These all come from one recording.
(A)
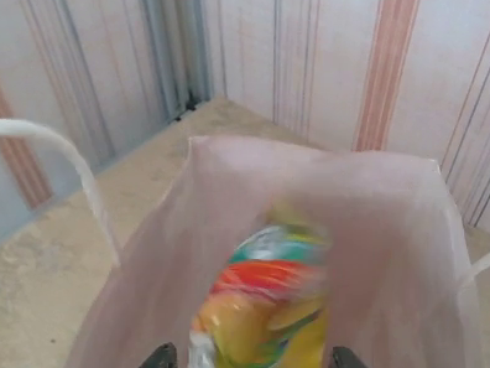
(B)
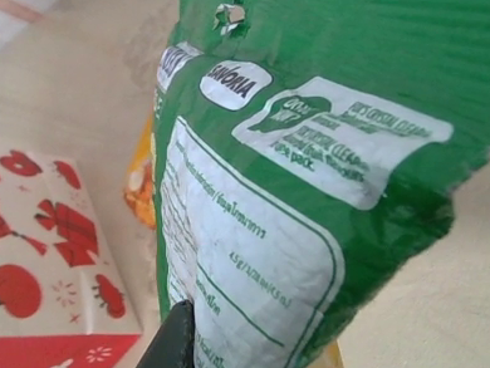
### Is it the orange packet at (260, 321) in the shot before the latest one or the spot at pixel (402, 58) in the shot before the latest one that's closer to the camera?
The orange packet at (260, 321) in the shot before the latest one.

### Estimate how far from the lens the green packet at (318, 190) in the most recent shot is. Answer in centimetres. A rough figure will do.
6 centimetres.

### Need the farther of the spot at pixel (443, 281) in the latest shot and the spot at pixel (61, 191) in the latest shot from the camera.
The spot at pixel (61, 191) in the latest shot.

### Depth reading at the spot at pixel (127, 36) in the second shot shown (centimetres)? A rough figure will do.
49 centimetres.

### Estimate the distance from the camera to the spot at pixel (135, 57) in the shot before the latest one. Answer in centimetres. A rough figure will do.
65 centimetres.

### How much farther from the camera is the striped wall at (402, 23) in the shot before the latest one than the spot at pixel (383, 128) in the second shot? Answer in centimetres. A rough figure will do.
39 centimetres.

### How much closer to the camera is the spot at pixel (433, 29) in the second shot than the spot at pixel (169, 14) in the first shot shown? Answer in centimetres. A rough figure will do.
57 centimetres.

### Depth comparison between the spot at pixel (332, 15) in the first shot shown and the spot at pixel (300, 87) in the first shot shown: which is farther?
The spot at pixel (300, 87) in the first shot shown.

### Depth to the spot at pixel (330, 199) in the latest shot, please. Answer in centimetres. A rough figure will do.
6 centimetres.

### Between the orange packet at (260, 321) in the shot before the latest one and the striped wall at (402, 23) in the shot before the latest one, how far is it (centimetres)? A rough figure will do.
41 centimetres.

